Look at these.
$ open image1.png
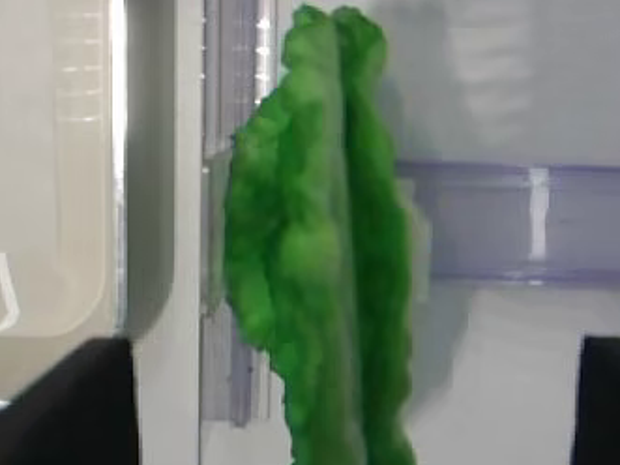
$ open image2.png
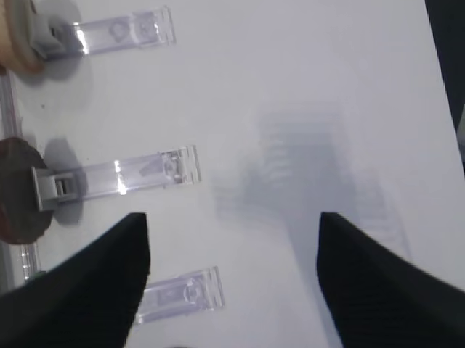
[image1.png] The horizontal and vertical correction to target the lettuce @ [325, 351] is 4 mm to the left and 4 mm up.
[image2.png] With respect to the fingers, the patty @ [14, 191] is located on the left.
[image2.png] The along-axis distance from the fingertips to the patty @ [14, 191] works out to 144 mm.
